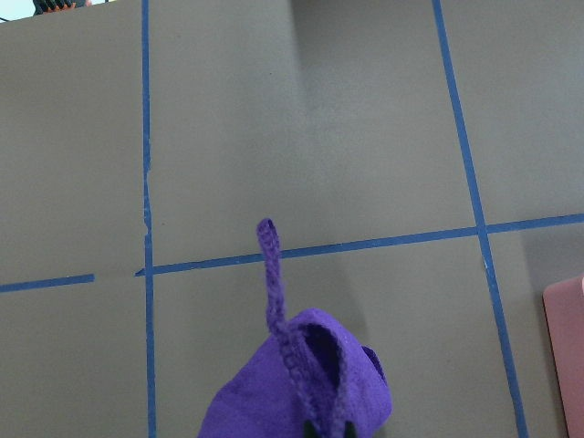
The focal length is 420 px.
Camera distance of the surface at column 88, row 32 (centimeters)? 61.1cm
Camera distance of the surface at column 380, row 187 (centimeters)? 51.2cm
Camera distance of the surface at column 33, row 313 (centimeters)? 53.1cm
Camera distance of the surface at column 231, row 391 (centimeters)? 24.3cm
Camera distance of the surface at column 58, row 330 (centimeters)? 52.2cm
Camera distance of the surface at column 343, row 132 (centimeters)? 53.2cm
